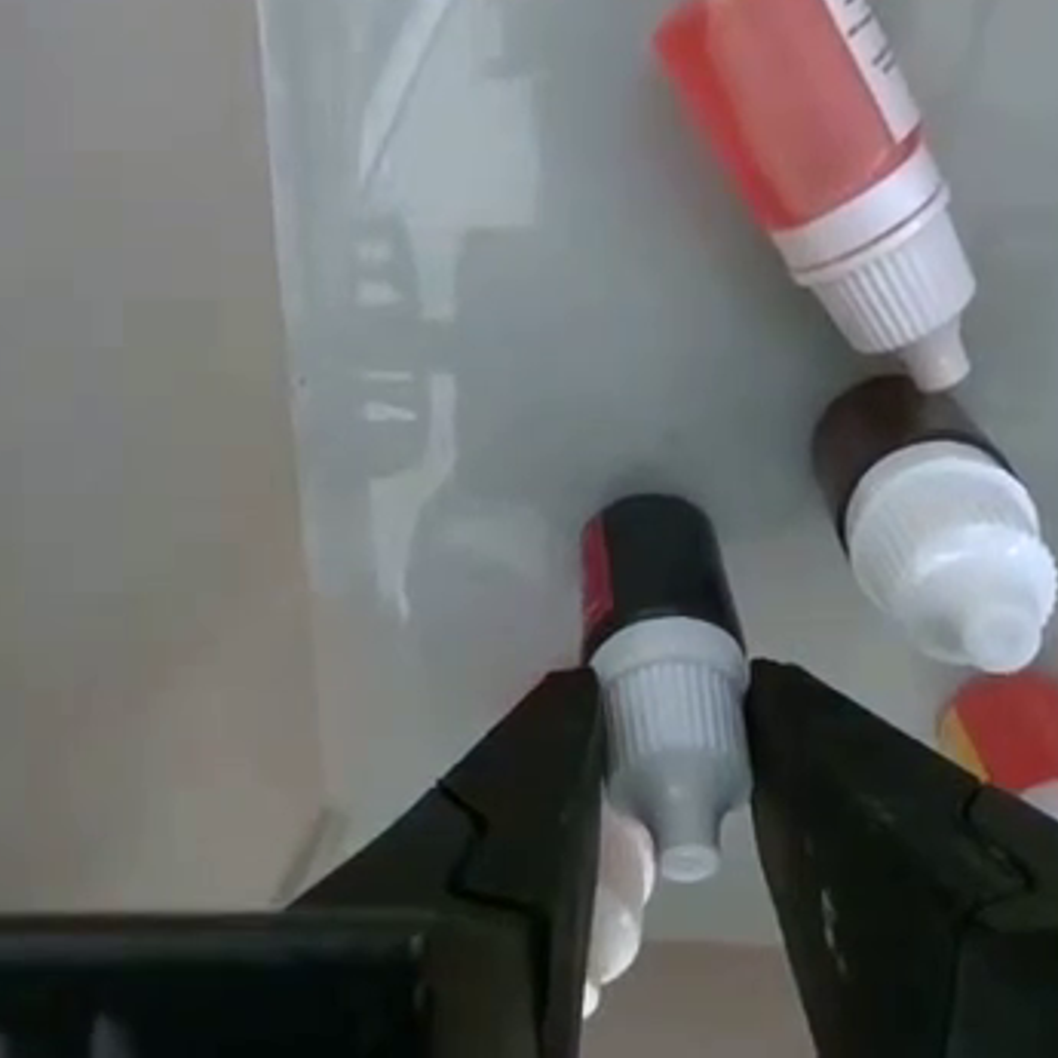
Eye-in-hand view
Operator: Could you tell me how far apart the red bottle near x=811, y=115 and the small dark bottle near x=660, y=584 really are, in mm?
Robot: 48 mm
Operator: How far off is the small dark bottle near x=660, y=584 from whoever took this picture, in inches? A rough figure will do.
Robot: 4 in
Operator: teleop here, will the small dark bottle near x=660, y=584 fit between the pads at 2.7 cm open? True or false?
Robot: true
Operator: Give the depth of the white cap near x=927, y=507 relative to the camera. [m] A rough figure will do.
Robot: 0.09 m
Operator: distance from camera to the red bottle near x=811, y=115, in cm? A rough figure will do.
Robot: 9 cm
